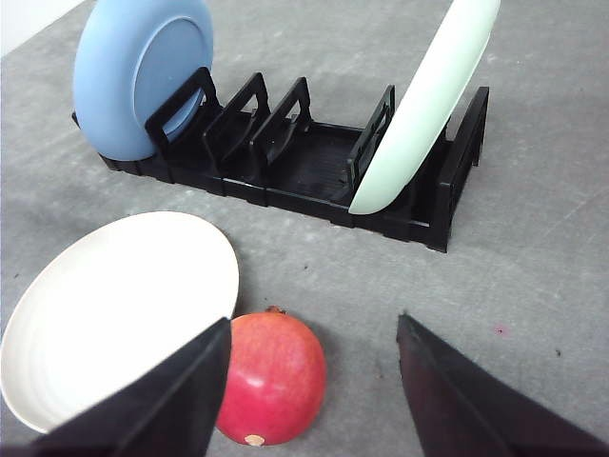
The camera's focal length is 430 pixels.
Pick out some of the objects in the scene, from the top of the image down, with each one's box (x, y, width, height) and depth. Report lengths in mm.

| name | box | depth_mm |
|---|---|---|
| blue plate | [73, 0, 140, 161] | 367 |
| white plate | [349, 0, 152, 214] | 231 |
| black dish rack | [102, 68, 387, 184] | 449 |
| white plate | [0, 212, 239, 220] | 387 |
| red pomegranate | [217, 307, 109, 139] | 245 |

